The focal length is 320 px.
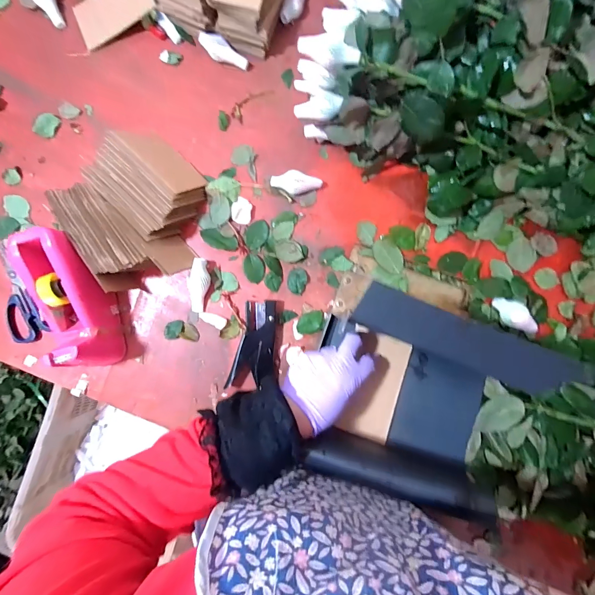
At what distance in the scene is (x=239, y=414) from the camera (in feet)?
1.090

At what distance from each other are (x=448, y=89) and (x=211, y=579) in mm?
540

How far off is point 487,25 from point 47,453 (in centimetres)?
140.5

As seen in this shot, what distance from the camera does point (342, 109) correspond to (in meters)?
0.443

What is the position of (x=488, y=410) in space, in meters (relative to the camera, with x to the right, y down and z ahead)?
(0.247, 0.146, 0.419)

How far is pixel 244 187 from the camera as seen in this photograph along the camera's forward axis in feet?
1.751

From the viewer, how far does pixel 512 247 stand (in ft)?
1.742

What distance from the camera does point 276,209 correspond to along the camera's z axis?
0.534 metres

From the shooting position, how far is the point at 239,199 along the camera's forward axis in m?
0.533

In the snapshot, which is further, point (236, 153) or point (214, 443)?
point (236, 153)

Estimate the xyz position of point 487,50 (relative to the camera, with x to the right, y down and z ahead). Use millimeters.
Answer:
(247, -321, 422)

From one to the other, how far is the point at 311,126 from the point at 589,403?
560 mm

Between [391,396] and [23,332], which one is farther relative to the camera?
[23,332]

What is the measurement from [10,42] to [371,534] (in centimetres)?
85.5

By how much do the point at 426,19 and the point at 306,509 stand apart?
547 millimetres

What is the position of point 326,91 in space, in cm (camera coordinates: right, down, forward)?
(4.3, -30.4, 47.7)

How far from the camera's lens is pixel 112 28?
1.766 ft

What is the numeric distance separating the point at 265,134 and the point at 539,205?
439mm

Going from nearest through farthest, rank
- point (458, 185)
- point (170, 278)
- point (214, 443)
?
point (214, 443)
point (458, 185)
point (170, 278)

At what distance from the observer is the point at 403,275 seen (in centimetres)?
51.4

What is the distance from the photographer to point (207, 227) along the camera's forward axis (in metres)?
0.525

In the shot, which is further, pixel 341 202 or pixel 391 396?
pixel 341 202

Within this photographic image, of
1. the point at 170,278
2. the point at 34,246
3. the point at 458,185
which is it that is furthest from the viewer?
the point at 170,278
